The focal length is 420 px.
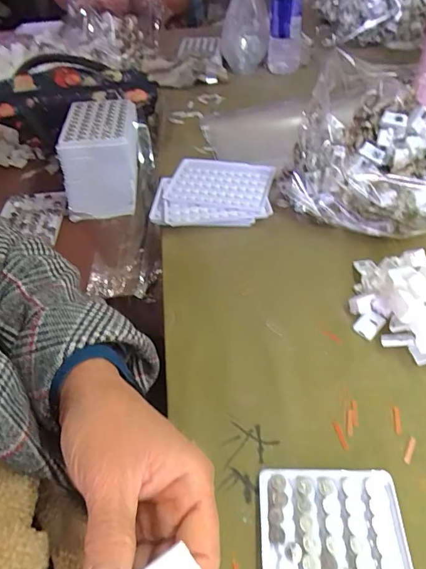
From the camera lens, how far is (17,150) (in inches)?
29.34

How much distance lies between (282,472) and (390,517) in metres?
0.08

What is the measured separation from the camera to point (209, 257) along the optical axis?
0.47 m

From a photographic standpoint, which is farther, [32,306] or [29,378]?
[32,306]

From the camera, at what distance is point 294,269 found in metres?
0.46

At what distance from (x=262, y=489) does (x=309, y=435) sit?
57mm

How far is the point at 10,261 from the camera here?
13.65 inches

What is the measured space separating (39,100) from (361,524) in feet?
2.13

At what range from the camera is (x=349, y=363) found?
0.37m

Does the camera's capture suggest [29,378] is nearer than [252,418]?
Yes

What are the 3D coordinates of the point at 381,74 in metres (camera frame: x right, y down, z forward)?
(0.198, -0.246, 0.490)

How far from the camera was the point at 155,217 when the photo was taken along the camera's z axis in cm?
52.3

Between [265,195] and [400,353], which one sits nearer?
[400,353]

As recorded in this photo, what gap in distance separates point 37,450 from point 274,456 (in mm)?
169

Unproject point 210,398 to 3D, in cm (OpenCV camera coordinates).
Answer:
(-0.2, 9.7, 35.4)

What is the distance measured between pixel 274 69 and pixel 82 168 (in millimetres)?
549

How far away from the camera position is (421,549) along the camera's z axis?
0.27m

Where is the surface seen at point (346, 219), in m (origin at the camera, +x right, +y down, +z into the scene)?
(0.152, -0.075, 0.476)

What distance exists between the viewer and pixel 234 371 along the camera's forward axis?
372mm

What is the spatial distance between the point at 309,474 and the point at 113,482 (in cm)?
16.2

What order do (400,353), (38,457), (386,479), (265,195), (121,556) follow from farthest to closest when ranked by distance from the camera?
(265,195) → (400,353) → (386,479) → (38,457) → (121,556)

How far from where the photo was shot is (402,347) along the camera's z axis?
367 millimetres

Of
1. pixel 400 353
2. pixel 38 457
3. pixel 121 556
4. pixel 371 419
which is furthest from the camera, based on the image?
pixel 400 353
